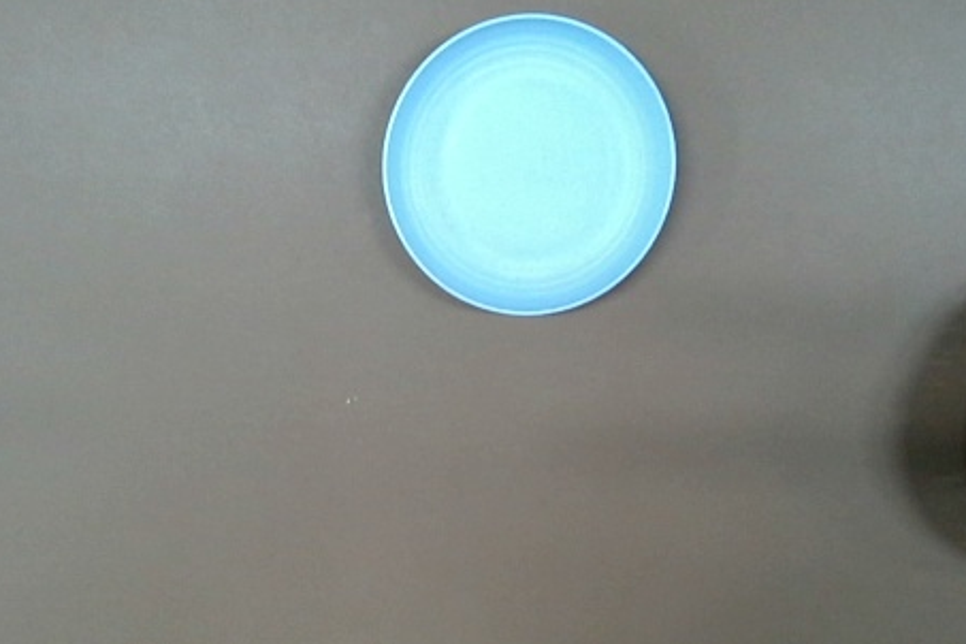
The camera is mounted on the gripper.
<question>Compared to 30 centimetres, is the light blue plate wider? Write 1 for yes and 0 for no.</question>
<answer>0</answer>
<question>What's the range from the camera to the light blue plate? Use a full sentence.</question>
<answer>The camera's distance to the light blue plate comes out to 57.6 centimetres.</answer>
